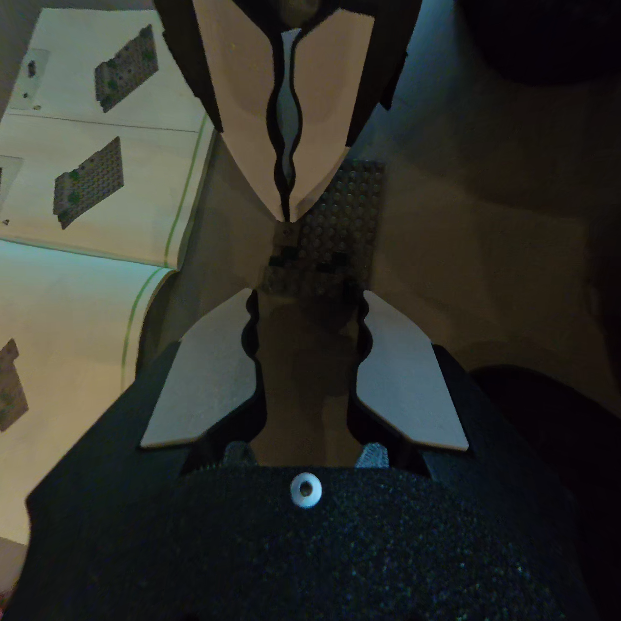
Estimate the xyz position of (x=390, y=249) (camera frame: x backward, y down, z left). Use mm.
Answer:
(-165, -38, -51)

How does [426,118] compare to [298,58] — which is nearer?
[298,58]

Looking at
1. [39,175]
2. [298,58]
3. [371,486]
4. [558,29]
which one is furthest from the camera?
[39,175]

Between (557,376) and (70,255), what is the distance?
12.32 inches

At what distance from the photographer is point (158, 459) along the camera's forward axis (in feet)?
0.19

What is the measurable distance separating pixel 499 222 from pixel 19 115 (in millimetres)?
362

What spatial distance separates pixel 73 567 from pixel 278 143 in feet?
0.50

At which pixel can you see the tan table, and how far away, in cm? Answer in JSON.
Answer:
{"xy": [470, 235], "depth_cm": 16.1}

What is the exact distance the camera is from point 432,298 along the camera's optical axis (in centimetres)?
15.9

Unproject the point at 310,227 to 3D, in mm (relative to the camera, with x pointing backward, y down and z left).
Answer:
(-170, -54, 0)

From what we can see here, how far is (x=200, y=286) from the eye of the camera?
0.575ft

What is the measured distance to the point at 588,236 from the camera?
0.15 m

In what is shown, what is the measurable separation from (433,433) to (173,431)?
6.3 cm

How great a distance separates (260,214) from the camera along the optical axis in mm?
177

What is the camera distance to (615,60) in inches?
6.12

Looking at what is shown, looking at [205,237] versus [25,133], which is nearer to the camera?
[205,237]

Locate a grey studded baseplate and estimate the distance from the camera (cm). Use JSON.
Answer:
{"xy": [346, 208], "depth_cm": 16.6}

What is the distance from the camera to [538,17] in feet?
0.50

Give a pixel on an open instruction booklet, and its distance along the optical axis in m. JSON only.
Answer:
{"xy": [84, 168], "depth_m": 0.193}

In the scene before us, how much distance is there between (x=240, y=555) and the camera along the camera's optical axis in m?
0.04
